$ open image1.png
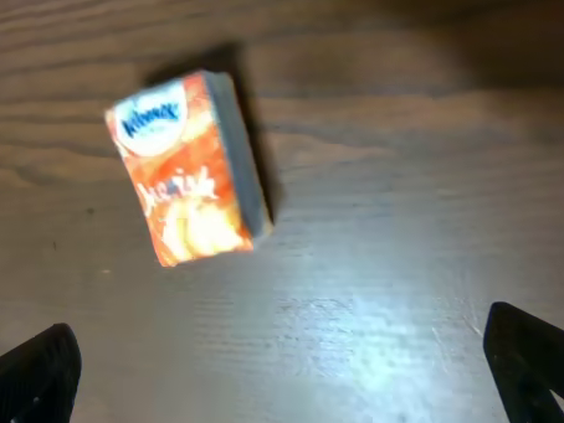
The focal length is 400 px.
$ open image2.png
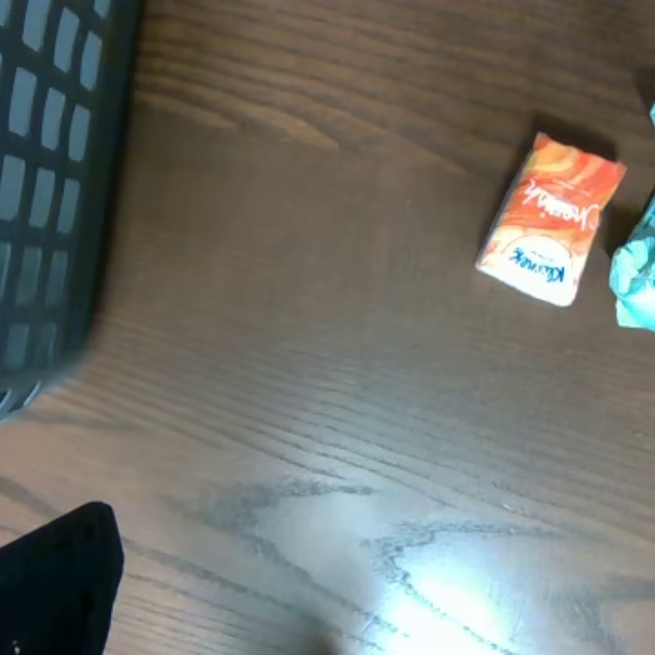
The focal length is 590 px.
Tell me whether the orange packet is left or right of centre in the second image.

right

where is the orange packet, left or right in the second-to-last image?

left

